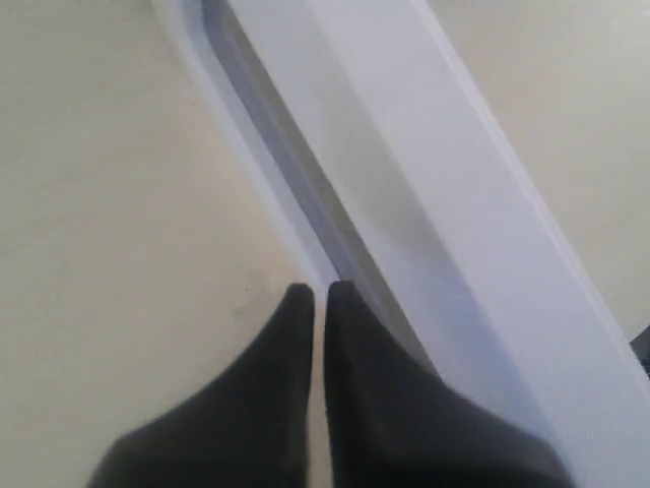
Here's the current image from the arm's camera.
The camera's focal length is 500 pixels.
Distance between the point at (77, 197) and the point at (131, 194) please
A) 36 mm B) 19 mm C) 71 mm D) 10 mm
A)

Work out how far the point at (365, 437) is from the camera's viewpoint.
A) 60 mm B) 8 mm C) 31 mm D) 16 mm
A)

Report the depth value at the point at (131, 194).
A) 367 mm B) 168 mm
A)

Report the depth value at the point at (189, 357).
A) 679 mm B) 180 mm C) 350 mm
C)

